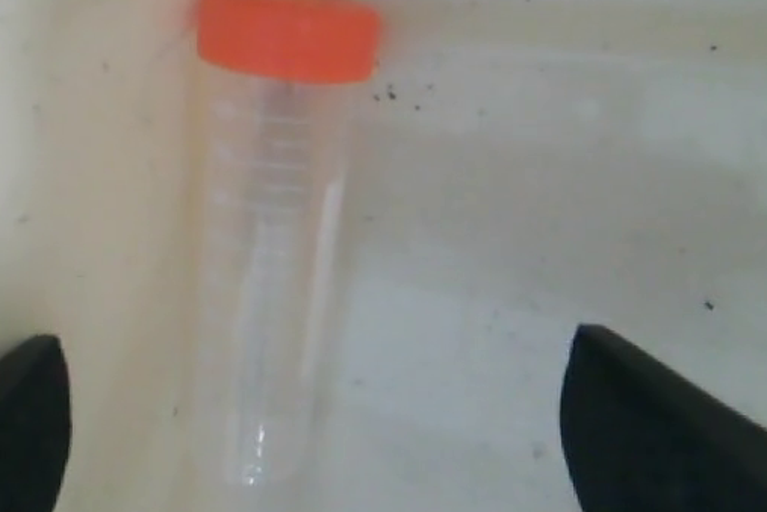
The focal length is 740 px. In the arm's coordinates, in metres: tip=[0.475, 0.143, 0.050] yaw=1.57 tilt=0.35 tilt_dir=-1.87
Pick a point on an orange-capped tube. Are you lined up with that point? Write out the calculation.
Orange-capped tube: pixel (283, 56)
Where the gripper would land: (378, 287)
Gap right in the image ~ -0.013 m
Gap up in the image ~ 0.050 m
Image right, in the arm's axes = (cos(yaw), sin(yaw)) = (cos(1.57), sin(1.57)) = (0.001, 1.000)
Image up, in the arm's axes = (-sin(yaw), cos(yaw)) = (-1.000, 0.001)
Move = gap right * image right + gap up * image up = -0.013 * (0.001, 1.000) + 0.050 * (-1.000, 0.001) = (-0.050, -0.013) m
Goal = tip + move = (0.475, 0.143) + (-0.050, -0.013) = (0.425, 0.130) m
Distance to move = sqrt((-0.050)**2 + (-0.013)**2) = 0.052 m
Lined up (within 0.02 m)? 0.052 >= 0.02, so no
